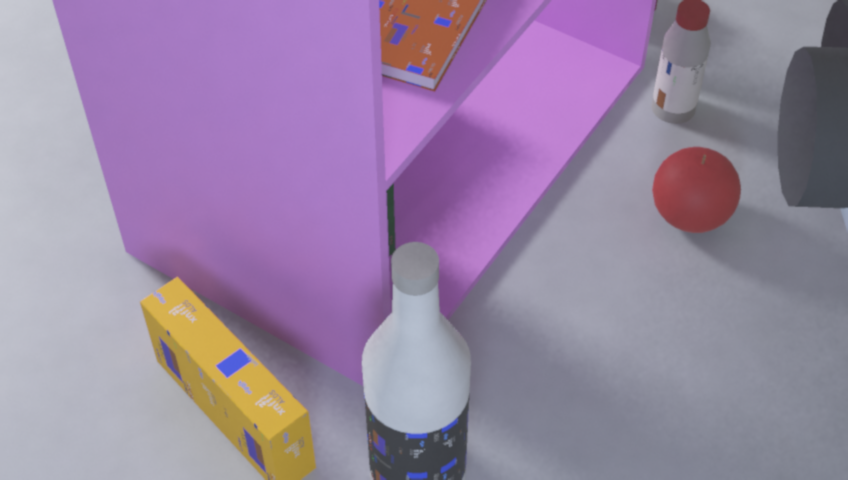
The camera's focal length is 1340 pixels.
the bottle seen at (682, 63) distance to camera (inches):
49.6
range to the box seen at (229, 384) (inches):
40.7
sensor-to-spot at pixel (260, 173) distance (inches):
39.0
the spot at pixel (526, 171) depth value (inches):
50.2
